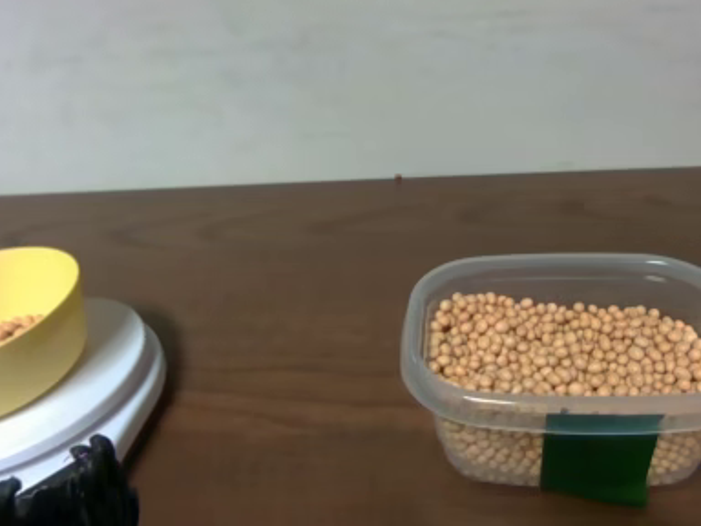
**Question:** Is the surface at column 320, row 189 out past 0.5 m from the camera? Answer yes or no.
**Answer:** Yes.

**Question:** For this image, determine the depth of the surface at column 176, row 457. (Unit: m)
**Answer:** 0.330 m.

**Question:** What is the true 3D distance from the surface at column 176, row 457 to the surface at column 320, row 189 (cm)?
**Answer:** 34.9 cm.

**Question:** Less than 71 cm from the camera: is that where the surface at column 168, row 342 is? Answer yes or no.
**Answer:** Yes.

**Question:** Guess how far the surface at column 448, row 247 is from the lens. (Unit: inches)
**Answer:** 19.3 in.

